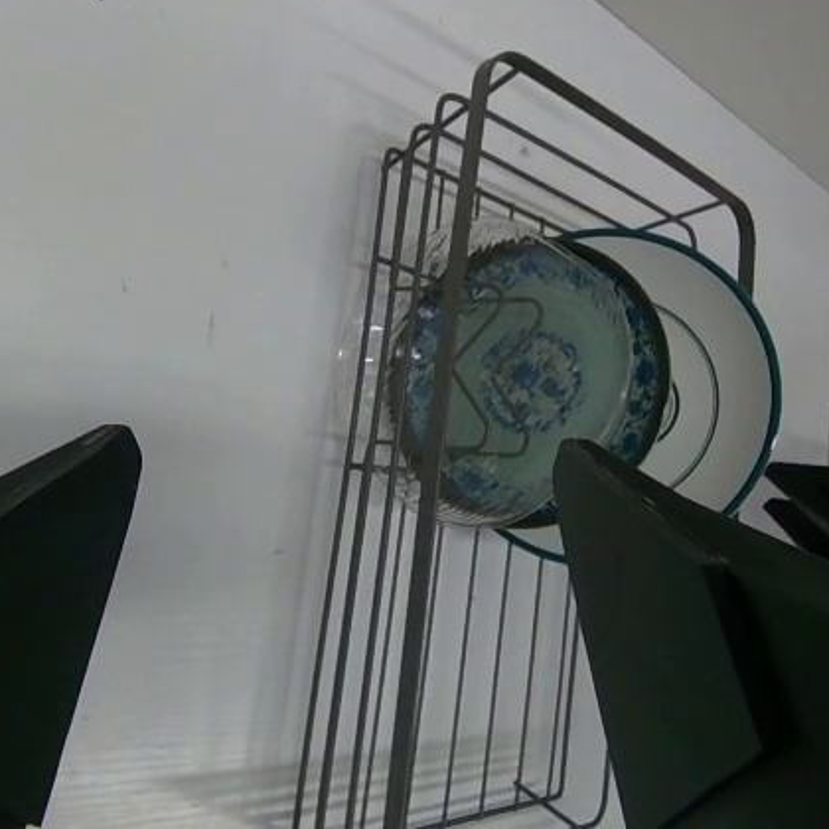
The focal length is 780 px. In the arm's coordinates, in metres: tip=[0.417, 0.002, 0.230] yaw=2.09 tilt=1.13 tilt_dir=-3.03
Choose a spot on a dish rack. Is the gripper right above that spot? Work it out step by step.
Dish rack: pixel (449, 709)
Going straight down, the gripper lands at: (21, 439)
Error right in the image: about 0.248 m
Error up in the image: about -0.159 m
Image right, in the arm's axes = (cos(yaw), sin(yaw)) = (cos(2.09), sin(2.09)) = (-0.496, 0.868)
Image up, in the arm's axes = (-sin(yaw), cos(yaw)) = (-0.868, -0.496)
Move = error right * image right + error up * image up = 0.248 * (-0.496, 0.868) + (-0.159) * (-0.868, -0.496) = (0.015, 0.294) m
Goal = tip + move = (0.417, 0.002) + (0.015, 0.294) = (0.432, 0.296) m
Distance to move = sqrt(0.015^2 + 0.294^2) = 0.294 m
Lined up (within 0.02 m)? 0.294 >= 0.02, so no
